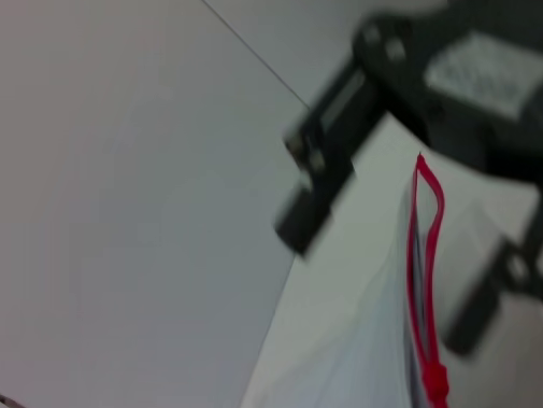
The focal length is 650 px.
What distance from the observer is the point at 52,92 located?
1.857ft

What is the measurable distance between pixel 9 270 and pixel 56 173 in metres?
0.09

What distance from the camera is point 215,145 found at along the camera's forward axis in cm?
67.3

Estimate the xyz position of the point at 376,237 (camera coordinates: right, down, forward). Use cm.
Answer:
(9.1, 2.9, 56.4)

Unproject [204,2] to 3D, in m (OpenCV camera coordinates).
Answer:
(-0.072, -0.218, 0.713)

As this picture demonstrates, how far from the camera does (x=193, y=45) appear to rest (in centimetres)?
68.6

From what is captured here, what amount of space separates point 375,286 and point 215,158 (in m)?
0.24

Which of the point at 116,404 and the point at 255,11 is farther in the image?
the point at 255,11

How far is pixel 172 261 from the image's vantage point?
0.60 meters

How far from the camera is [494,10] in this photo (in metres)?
0.18

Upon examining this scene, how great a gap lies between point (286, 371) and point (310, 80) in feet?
1.27

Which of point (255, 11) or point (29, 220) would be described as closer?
point (29, 220)

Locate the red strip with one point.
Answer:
(428, 303)

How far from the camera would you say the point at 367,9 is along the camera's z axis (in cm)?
91.7

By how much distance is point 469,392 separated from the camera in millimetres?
385

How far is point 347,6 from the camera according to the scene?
0.88m

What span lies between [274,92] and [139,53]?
176 mm
